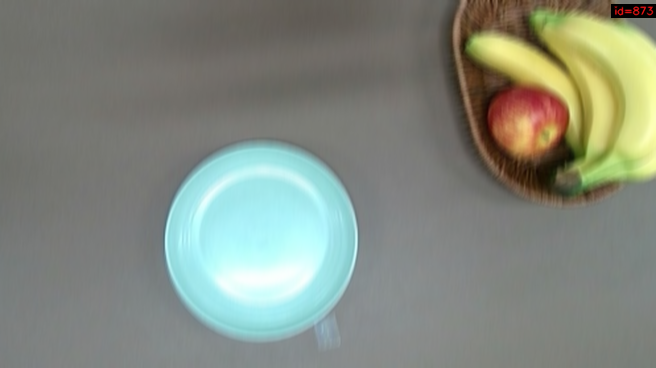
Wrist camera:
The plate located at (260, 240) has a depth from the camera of 55 cm.
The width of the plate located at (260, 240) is 20 cm.
